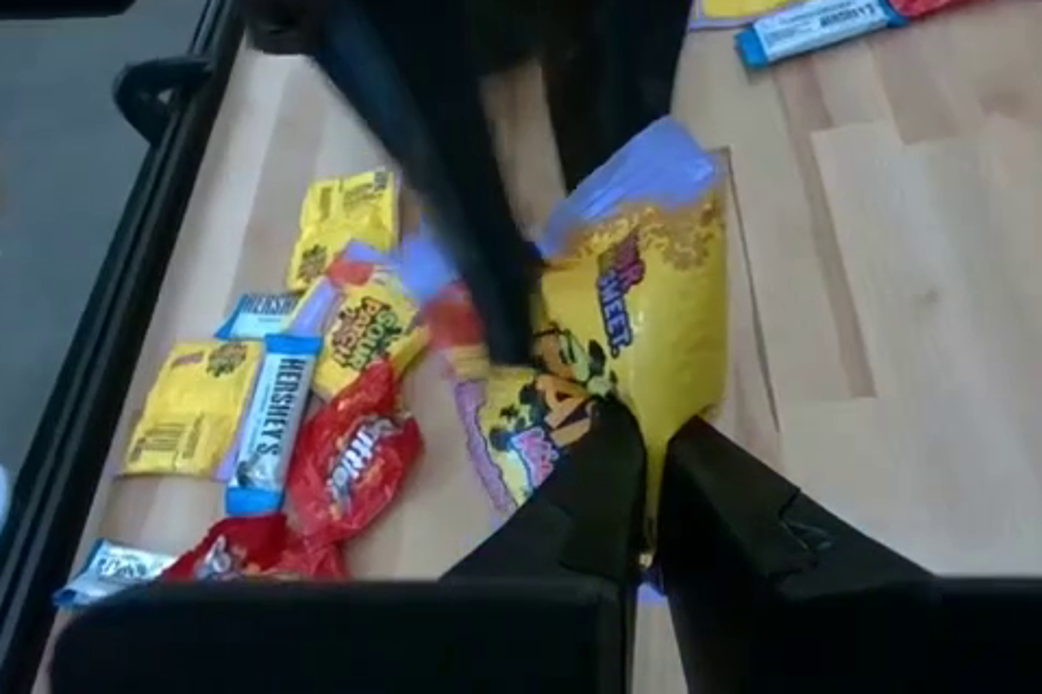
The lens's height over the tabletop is 30.5 cm.
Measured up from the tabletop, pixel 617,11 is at 23.2 cm.
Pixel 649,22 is 22.8 cm above the tabletop.
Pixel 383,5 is 24.9 cm above the tabletop.
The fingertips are 20.1 cm off the tabletop.
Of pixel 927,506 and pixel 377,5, pixel 927,506 is lower.
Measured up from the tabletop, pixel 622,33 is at 22.9 cm.
